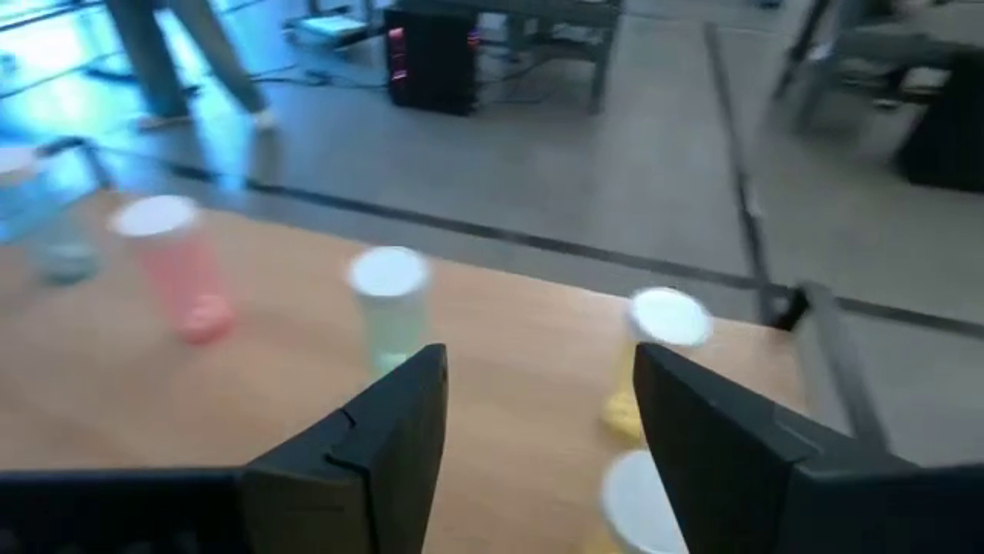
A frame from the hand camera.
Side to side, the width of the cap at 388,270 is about 27 mm.
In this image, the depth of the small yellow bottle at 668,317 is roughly 162 mm.
